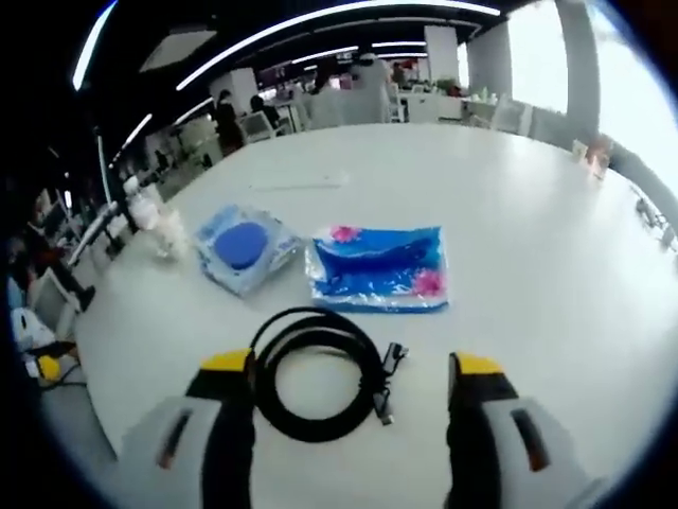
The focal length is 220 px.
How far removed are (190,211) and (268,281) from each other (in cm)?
43.4

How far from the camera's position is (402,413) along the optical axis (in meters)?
0.128

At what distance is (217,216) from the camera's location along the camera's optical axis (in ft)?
1.102

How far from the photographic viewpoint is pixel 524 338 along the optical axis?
5.60 inches

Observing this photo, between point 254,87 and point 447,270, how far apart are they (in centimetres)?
622.6

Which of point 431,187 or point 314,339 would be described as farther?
point 431,187

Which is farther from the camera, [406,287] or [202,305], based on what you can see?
[202,305]

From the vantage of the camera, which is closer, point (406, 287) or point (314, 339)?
point (314, 339)

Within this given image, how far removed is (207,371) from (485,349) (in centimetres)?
19.3

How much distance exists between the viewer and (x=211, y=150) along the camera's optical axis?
10.710ft

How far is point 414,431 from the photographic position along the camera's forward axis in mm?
116

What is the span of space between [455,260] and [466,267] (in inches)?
0.63

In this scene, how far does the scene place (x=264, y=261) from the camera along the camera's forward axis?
255 mm

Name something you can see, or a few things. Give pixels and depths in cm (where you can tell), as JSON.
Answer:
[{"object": "blue patterned plastic bag", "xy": [379, 268], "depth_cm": 21.6}, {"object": "coiled black cable", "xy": [318, 373]}, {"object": "white table", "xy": [530, 244], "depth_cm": 21.8}]

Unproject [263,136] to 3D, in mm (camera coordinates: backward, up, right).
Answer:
(-2359, 1527, -1083)

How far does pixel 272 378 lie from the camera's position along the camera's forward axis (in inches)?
6.15

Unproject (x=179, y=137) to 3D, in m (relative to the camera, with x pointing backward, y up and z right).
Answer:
(-3.458, 2.786, -3.936)

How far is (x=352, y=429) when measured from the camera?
0.121 m
